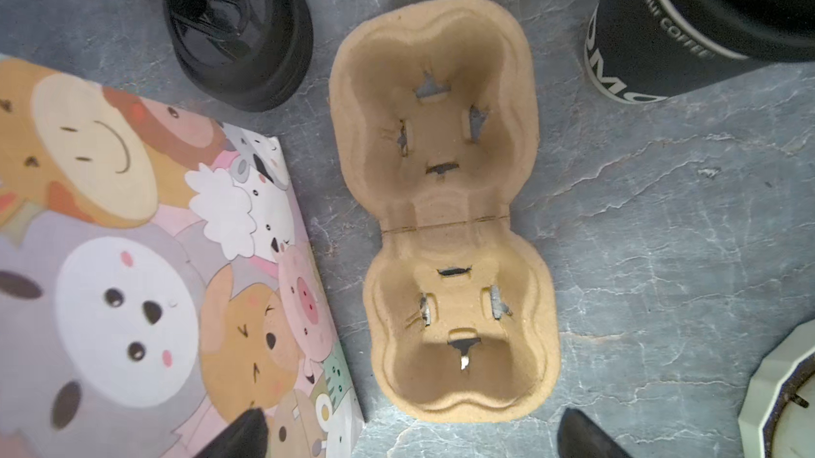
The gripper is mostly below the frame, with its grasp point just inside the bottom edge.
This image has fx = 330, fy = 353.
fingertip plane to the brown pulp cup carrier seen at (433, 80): 161 mm
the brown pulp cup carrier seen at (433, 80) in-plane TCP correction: 13 mm to the right and 83 mm up
